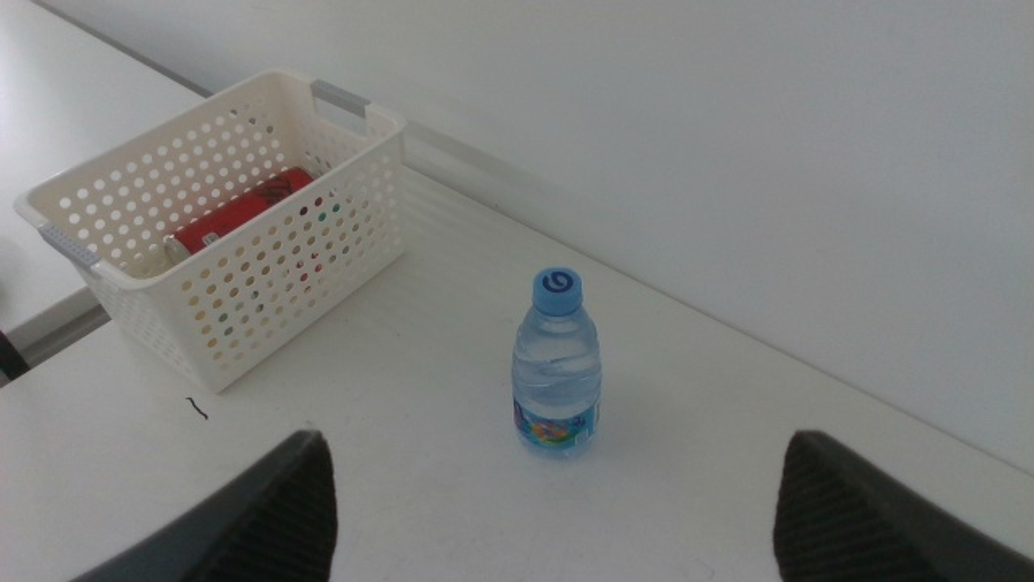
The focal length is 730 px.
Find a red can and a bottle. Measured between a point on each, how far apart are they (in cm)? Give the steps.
Red can: at (184, 240), depth ≈ 67.3 cm
Bottle: at (558, 377), depth ≈ 47.8 cm
Offset in the image plane ≈ 34.7 cm
Depth offset = 67.3 − 47.8 = 19.5 cm
Total distance = √(offset in the image plane² + depth offset²) = √(34.7² + 19.5²) = 39.8 cm
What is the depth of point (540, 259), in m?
0.723
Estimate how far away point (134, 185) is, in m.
0.638
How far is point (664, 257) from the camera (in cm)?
65.9
